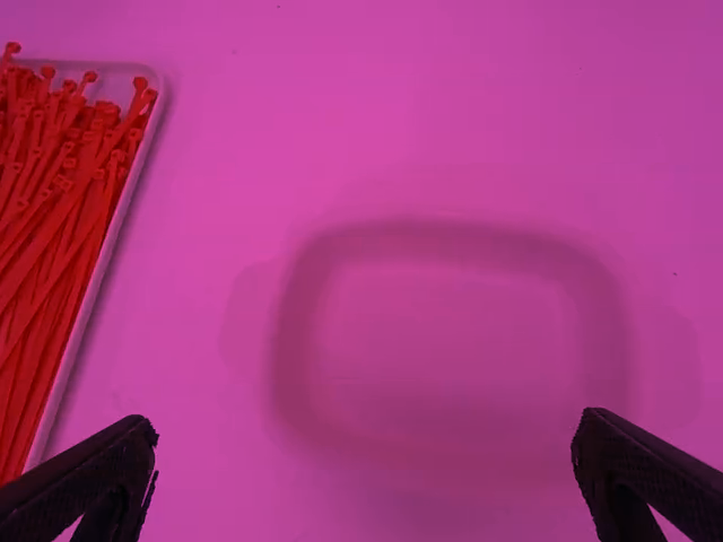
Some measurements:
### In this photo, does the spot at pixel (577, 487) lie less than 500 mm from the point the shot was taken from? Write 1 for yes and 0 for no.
1

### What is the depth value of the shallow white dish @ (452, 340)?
Roughly 263 mm.

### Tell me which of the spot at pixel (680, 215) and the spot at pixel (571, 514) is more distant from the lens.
The spot at pixel (680, 215).

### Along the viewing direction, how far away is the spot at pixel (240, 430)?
Roughly 261 mm.

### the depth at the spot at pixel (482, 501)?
Roughly 233 mm.

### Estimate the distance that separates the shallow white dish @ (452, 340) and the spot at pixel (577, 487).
Roughly 100 mm.

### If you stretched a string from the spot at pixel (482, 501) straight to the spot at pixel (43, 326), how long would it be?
Roughly 289 mm.

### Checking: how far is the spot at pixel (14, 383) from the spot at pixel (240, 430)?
Roughly 148 mm.

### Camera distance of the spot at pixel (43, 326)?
Roughly 284 mm.

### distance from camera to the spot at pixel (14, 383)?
Roughly 274 mm.

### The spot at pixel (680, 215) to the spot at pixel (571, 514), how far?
Roughly 193 mm.

